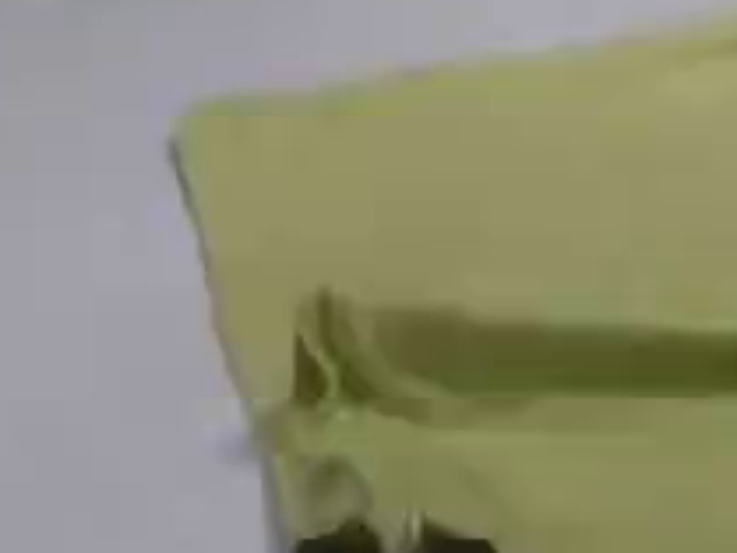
Q: The point at <350, 361>: less than 140 mm from camera? Write 1 for yes and 0 for no.
A: 0
Q: Tell me the distance between the camera and the point at <163, 251>. Reply in plain English.
A: Approximately 374 mm.
Q: Estimate the distance between the camera and the point at <403, 459>. Reply in plain English.
A: The depth is 261 mm.
Q: Looking at this photo, what's the depth of the point at <40, 149>? Reply in plain English.
A: Looks like 455 mm.
Q: How far off is the point at <364, 442> from whoever took this picture? Reply in plain English.
A: Roughly 278 mm.
Q: Does the point at <650, 33> lie beyond 1000 mm of the camera? Write 1 for yes and 0 for no.
A: 0
Q: Work out how far the point at <213, 15> is from the camera's viewpoint. Reply in plain English.
A: Roughly 562 mm from the viewpoint.
